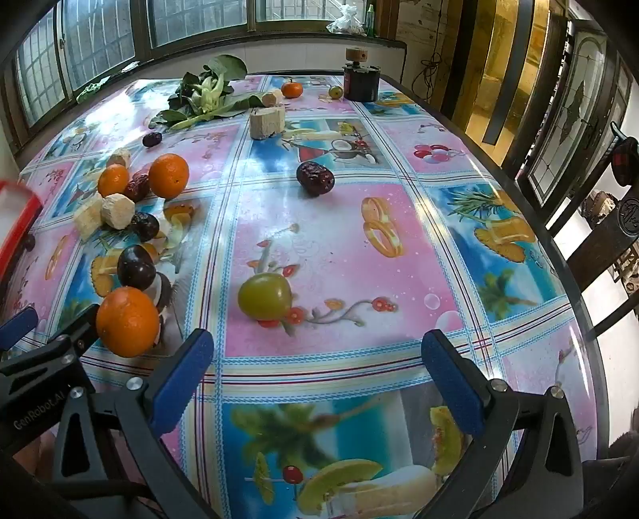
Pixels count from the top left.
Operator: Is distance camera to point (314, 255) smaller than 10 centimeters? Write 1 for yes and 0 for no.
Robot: 0
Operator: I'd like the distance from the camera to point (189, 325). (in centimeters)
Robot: 11.0 centimeters
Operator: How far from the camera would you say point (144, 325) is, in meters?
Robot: 0.089 meters
